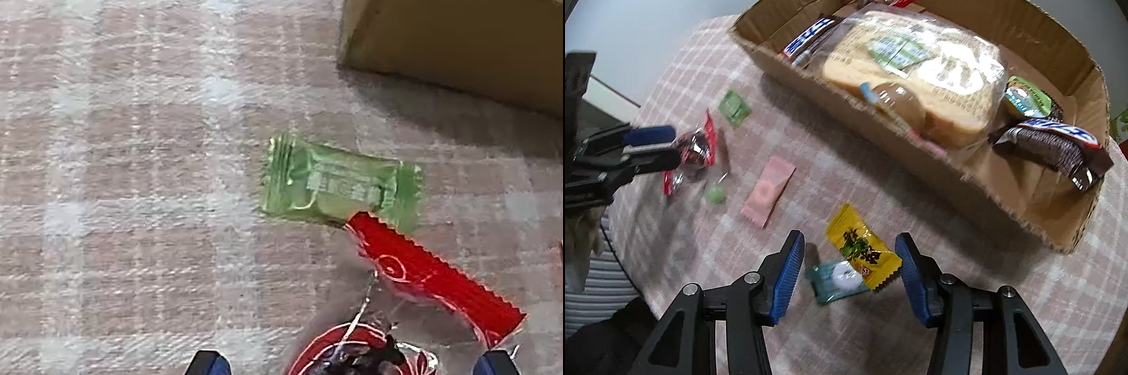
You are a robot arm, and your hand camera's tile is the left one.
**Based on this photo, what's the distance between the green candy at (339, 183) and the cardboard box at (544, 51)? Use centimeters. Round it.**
~7cm

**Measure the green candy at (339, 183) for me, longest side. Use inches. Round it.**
~2in

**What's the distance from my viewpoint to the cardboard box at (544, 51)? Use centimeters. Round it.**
~16cm

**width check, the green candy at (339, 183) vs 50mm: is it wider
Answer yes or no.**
No

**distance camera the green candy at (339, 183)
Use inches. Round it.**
~7in

